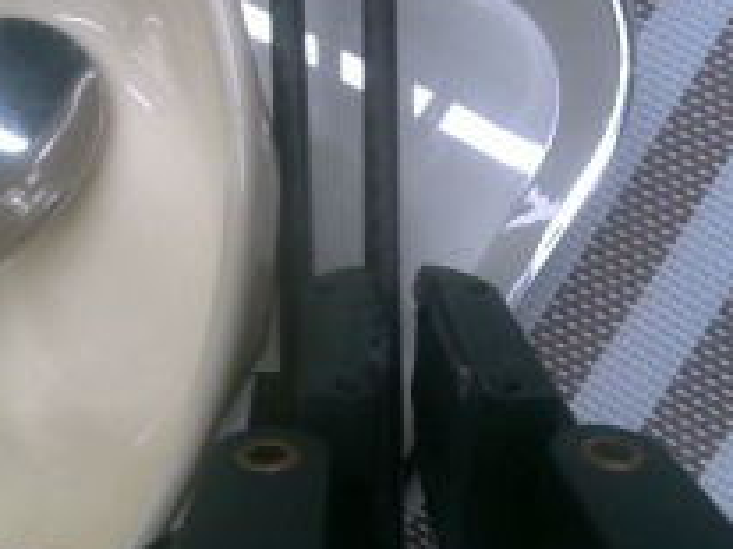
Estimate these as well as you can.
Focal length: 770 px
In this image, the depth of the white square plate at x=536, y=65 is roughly 13cm.
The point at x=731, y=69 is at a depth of 13cm.
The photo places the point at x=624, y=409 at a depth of 13cm.
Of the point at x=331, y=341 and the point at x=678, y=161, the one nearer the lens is the point at x=331, y=341.
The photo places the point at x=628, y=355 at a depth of 13cm.
